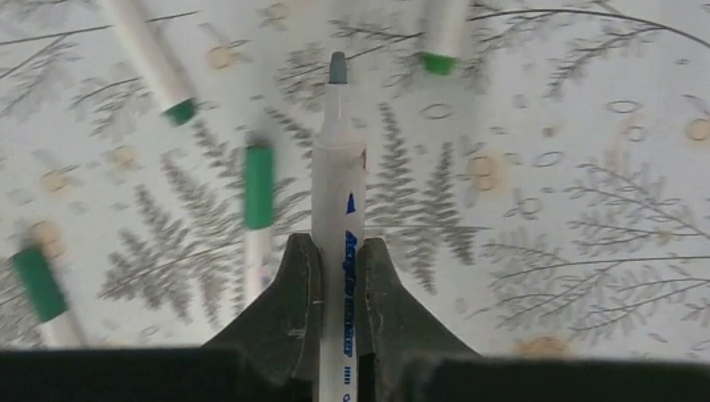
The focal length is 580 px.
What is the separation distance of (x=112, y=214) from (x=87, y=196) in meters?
0.01

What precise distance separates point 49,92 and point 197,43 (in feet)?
0.21

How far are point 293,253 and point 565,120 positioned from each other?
0.13 m

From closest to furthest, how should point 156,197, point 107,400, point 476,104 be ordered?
point 107,400
point 476,104
point 156,197

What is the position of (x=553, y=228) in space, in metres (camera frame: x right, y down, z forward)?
(0.076, 0.010, 0.222)

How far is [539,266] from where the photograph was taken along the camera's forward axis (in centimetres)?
22.6

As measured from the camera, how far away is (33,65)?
0.22 meters

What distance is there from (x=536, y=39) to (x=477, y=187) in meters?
0.06

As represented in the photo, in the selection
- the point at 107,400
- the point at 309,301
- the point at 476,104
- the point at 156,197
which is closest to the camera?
the point at 107,400

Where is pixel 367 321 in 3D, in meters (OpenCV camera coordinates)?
(0.002, 0.019, 0.094)

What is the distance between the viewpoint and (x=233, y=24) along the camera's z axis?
0.690 feet

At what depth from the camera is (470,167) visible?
218mm

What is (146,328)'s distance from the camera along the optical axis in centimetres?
24.8

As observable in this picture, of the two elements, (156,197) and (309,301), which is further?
(156,197)

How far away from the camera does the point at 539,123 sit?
0.21 meters

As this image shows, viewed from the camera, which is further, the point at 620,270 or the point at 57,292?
the point at 57,292

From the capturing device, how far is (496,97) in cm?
21.0

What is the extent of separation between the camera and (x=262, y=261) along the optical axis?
23.1 centimetres

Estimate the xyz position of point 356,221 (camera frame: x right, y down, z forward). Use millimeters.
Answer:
(0, 5, 137)

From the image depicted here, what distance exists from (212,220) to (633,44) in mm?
171

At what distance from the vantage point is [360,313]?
94 mm

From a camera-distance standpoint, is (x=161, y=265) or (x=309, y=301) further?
(x=161, y=265)

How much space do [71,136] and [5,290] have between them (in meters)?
0.08
